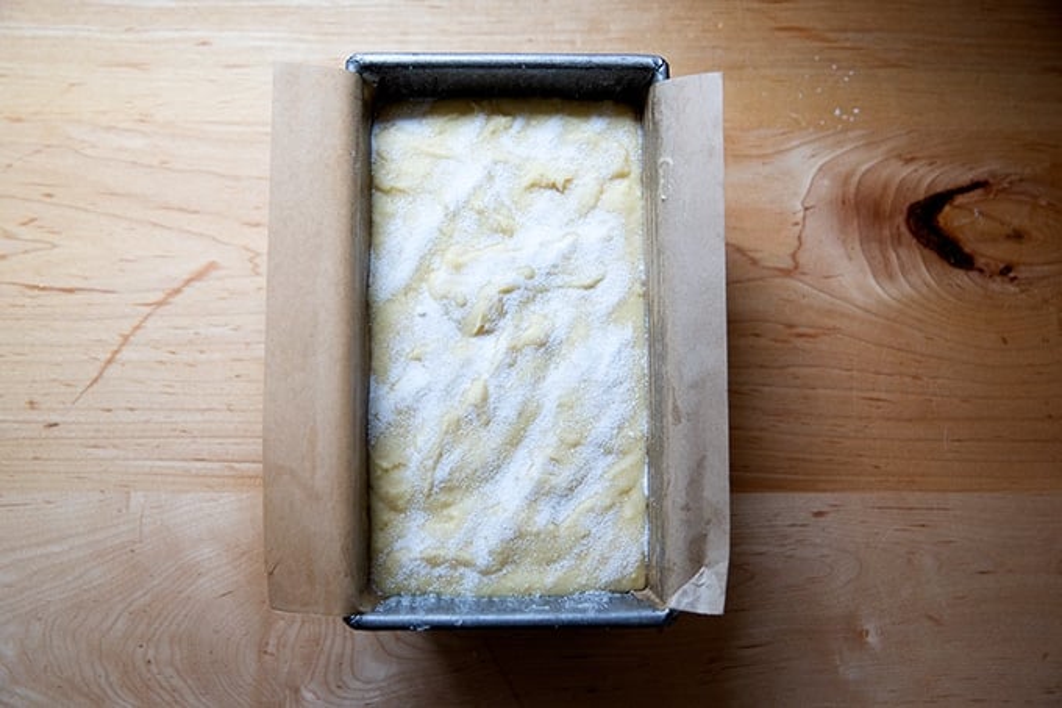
What distance separates the metal loaf pan from the camera, in inches? Answer in a sentence.
Its depth is about 22.7 in.
Next, the distance between the unbaked pound cake at column 508, row 347 and the metal loaf pan at column 509, row 82. Measure in inches. Answer in a sentence.
I'd say 4.4 in.
does the camera sit more than 50 in from the unbaked pound cake
True or false?
false
Give the depth of pixel column 188, row 314 relative to the camera. Measure in inches. Answer in a sentence.
Its depth is about 24.4 in.
